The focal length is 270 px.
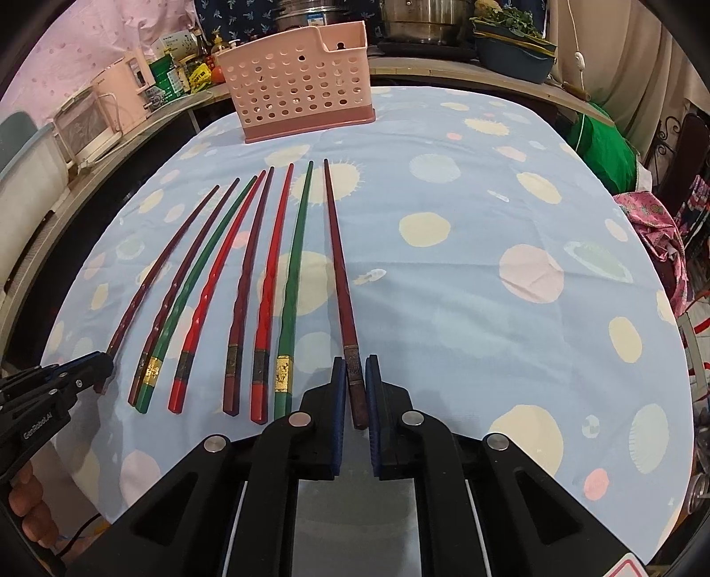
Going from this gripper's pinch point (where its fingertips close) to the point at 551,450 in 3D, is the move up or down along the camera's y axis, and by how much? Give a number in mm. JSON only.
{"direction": "down", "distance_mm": 39}

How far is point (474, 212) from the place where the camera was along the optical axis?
0.184m

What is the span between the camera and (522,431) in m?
0.104

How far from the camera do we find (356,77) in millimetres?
252

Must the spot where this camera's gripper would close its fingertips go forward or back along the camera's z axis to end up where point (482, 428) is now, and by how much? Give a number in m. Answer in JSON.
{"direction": "back", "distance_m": 0.020}

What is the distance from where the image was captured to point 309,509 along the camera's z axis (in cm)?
9.7

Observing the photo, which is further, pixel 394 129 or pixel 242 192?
pixel 394 129

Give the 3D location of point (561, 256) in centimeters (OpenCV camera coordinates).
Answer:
(14.5, -2.9, 15.4)

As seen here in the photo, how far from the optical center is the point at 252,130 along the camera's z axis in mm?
308

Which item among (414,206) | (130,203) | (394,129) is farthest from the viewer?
(130,203)

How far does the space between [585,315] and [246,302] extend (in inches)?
8.51

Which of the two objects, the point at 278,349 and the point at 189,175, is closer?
the point at 278,349

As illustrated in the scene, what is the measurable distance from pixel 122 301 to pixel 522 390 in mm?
310

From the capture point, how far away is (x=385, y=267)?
167 mm

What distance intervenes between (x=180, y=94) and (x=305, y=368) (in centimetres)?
100.2

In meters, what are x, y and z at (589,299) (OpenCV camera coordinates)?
(0.154, 0.001, 0.134)

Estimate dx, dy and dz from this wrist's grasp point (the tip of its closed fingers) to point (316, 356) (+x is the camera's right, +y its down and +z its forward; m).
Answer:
(-0.022, -0.006, 0.011)

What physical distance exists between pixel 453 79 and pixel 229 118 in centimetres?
48.3

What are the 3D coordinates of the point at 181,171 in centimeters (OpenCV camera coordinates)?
(-25.9, -18.8, 31.4)

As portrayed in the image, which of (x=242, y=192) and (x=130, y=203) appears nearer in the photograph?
(x=242, y=192)

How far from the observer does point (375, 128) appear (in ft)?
0.922

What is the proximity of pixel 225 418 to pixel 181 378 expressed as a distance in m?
0.041

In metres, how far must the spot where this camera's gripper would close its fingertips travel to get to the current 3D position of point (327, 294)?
0.054

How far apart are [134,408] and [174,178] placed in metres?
0.325

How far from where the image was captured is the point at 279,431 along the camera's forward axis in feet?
0.225

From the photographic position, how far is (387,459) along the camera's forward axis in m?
0.064

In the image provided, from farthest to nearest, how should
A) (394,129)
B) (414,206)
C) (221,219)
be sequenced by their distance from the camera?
(394,129)
(221,219)
(414,206)
